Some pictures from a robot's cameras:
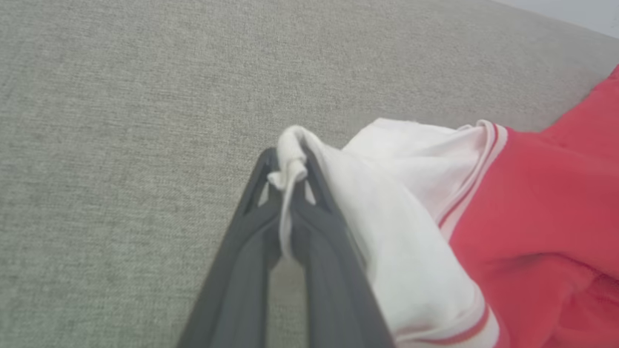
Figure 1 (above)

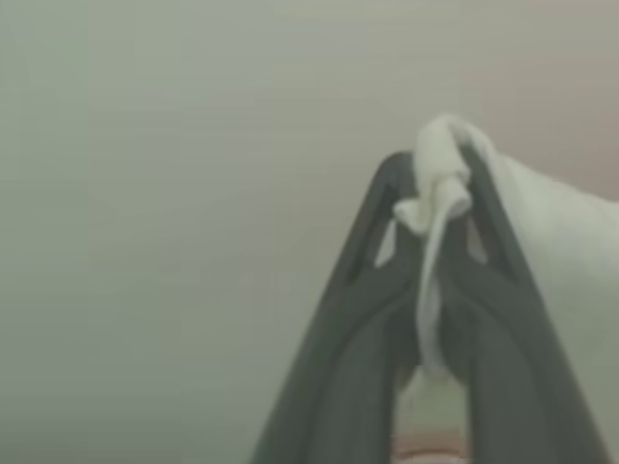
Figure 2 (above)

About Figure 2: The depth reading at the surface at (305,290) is 33.0 cm.
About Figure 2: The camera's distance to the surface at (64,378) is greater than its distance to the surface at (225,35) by 13.0 cm.
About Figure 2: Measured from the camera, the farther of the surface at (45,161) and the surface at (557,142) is the surface at (45,161).
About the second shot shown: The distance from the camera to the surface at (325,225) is 30.6 cm.
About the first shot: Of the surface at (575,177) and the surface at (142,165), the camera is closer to the surface at (142,165).
